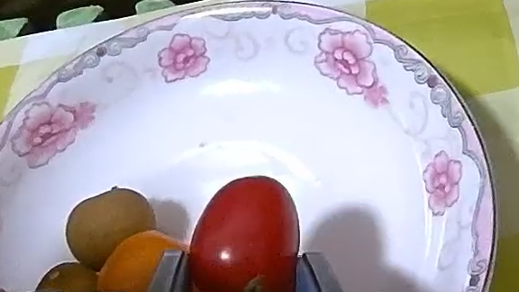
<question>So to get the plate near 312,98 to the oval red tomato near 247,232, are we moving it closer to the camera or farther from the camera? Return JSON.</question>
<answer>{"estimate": "closer"}</answer>
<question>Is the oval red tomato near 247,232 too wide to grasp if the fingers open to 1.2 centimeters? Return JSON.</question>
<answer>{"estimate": true}</answer>
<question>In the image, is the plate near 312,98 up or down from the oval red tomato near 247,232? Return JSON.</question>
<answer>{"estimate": "up"}</answer>
